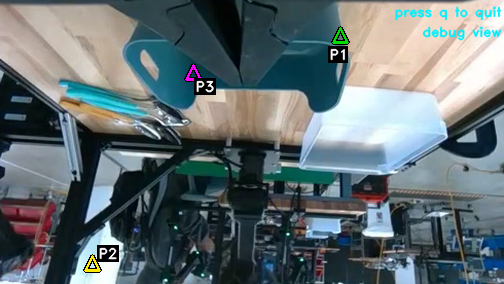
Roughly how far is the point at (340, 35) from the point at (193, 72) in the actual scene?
about 19.7 centimetres
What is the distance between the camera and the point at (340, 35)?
about 28.5 centimetres
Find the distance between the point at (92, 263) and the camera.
about 470.1 centimetres
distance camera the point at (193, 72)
about 41.1 centimetres
